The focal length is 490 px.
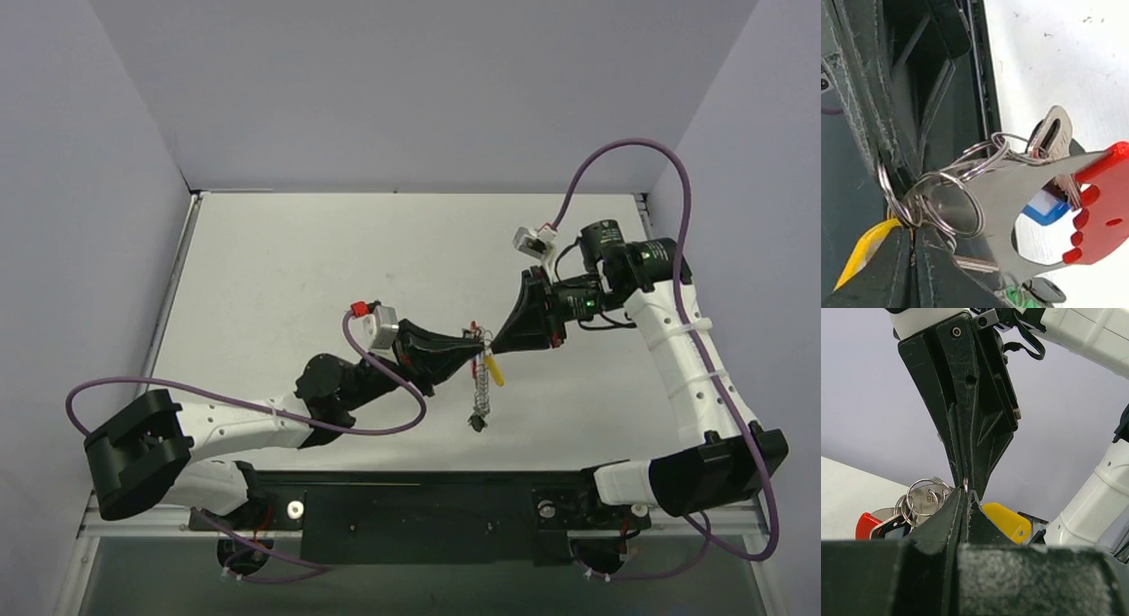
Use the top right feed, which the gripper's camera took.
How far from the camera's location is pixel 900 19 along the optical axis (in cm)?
18.8

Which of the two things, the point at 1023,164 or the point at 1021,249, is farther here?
the point at 1021,249

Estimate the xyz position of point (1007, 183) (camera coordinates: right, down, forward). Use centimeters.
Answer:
(0.9, 0.9, 14.4)

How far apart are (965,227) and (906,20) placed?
0.088m

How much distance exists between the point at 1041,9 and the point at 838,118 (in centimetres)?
29.9

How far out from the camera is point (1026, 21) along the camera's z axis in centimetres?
54.6

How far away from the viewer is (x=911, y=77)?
18.7cm

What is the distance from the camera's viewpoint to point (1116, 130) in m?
0.454

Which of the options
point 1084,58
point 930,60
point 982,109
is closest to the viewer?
point 930,60

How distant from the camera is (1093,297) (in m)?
0.414

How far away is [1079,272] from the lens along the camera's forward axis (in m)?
0.426

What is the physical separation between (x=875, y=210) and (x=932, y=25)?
0.401 meters

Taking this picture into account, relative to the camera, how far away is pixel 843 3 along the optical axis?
151 mm

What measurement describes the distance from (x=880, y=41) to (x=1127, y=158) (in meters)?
0.085

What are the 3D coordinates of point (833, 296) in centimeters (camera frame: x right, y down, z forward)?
(-2.6, 2.7, 8.7)

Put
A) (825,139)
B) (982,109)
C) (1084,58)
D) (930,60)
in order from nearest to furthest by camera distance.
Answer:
(930,60) → (1084,58) → (982,109) → (825,139)

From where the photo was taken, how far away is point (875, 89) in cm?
14.5

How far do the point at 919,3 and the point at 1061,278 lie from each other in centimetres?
31.2

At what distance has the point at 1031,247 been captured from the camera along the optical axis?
45.6cm

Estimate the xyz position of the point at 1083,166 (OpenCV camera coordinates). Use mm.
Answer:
(33, 4, 153)

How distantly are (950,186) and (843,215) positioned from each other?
1.565 ft

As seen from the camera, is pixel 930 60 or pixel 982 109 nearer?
pixel 930 60

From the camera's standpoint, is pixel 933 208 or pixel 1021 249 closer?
pixel 933 208
